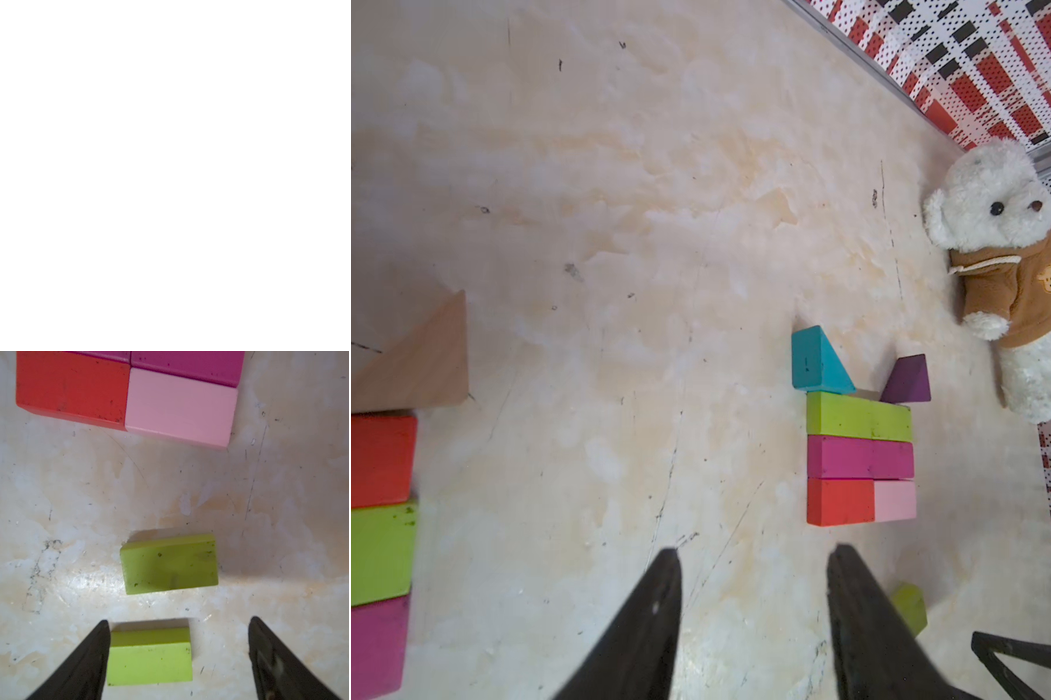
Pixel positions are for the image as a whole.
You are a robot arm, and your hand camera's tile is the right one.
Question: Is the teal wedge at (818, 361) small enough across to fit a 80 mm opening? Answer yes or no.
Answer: yes

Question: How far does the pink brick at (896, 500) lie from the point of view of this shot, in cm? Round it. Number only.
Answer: 33

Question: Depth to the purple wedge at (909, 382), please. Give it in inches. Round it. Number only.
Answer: 14

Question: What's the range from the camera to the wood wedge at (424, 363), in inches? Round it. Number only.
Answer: 6

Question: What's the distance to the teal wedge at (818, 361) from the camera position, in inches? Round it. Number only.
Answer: 11

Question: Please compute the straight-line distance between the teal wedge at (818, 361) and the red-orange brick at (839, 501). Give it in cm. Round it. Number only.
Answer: 10

